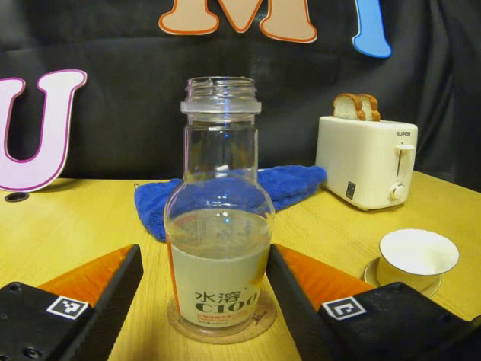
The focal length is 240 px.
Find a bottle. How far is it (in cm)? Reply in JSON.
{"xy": [218, 211], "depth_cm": 10.6}
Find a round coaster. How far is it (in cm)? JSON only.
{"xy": [265, 312], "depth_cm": 13.6}
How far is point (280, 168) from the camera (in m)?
0.462
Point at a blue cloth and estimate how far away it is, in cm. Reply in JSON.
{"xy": [289, 183], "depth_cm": 37.5}
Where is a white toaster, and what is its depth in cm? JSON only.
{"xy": [367, 148], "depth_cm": 30.7}
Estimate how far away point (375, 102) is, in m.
0.363
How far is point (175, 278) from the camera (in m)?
0.119
